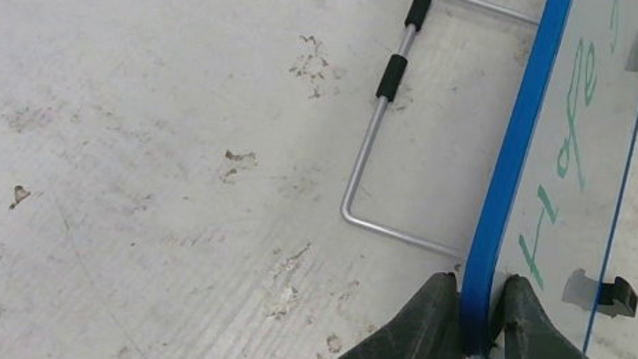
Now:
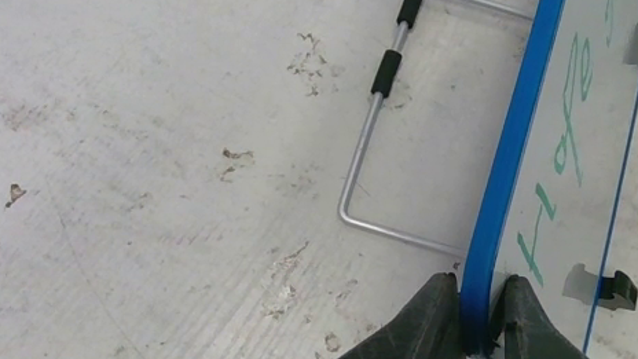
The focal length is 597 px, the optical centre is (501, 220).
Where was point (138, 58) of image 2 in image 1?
[141, 60]
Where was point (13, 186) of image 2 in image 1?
[17, 187]
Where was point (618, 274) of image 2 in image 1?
[617, 280]
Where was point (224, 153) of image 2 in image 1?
[227, 155]
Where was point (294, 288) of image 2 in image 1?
[296, 289]
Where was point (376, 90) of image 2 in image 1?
[381, 94]
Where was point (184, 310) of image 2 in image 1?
[187, 311]
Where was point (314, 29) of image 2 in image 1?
[316, 31]
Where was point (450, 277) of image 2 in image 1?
on the gripper
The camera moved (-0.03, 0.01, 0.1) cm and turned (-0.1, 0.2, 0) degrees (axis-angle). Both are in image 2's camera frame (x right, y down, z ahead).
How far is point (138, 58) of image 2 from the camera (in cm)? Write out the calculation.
In image 1: (141, 60)
Lens distortion: small
Without the rotation = (141, 60) rotated by (0.1, -0.2, 0) degrees = (138, 59)
Parallax in y = 59 - 58 = 1 px, too small to triangulate
Depth by eye ≈ 30.2 cm
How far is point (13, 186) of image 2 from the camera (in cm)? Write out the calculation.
In image 1: (17, 187)
Lens distortion: too large to triangulate
Depth by eye ≈ 27.4 cm
